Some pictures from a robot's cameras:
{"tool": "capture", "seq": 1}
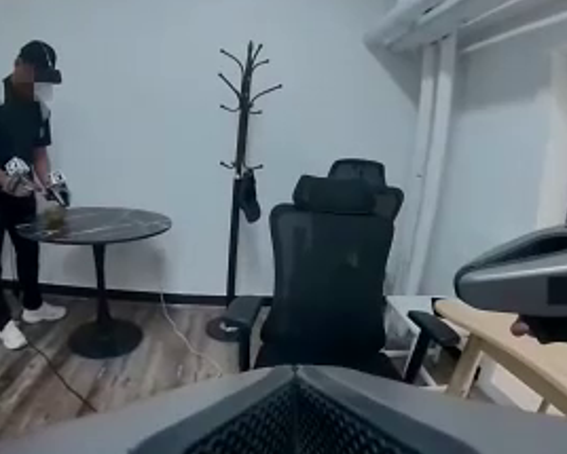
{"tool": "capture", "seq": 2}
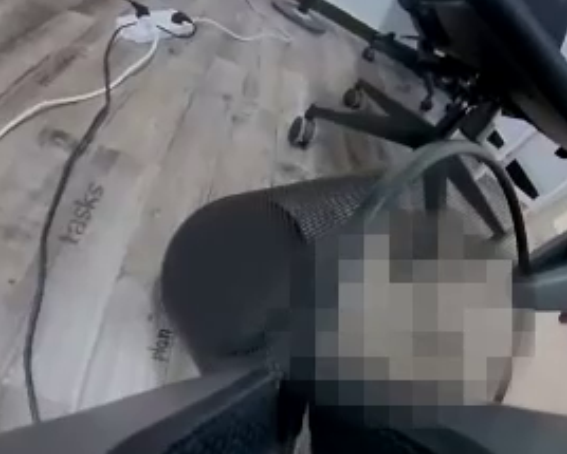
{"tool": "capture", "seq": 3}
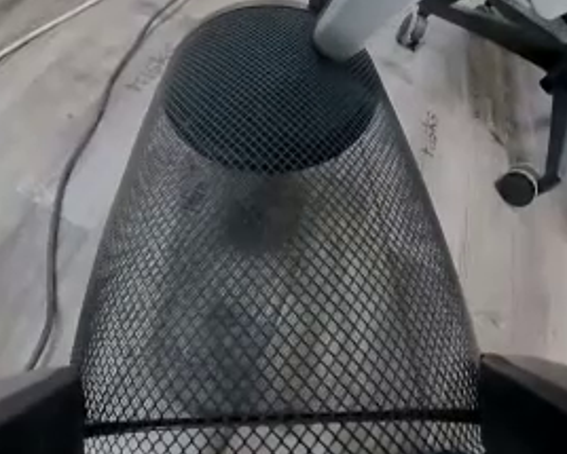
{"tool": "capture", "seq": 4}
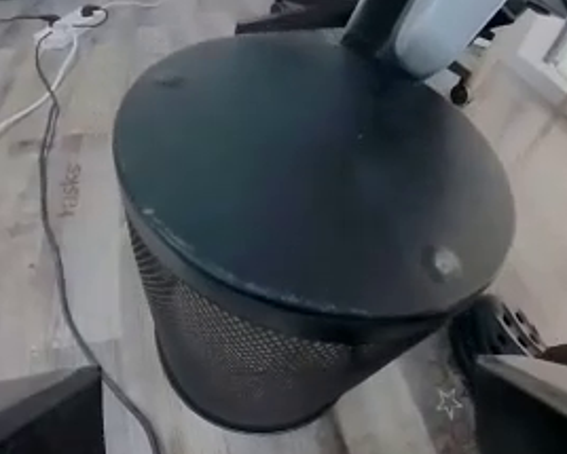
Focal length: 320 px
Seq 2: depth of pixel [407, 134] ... 0.7 metres
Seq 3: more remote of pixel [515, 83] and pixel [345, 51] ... pixel [515, 83]
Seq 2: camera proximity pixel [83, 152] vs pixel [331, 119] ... pixel [83, 152]
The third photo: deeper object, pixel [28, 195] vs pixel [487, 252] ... pixel [487, 252]
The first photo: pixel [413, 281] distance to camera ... 2.0 metres
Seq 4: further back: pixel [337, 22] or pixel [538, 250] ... pixel [337, 22]
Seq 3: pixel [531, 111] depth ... 0.6 metres
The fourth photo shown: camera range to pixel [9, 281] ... 0.3 metres
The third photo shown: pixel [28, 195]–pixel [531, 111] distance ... 0.9 metres
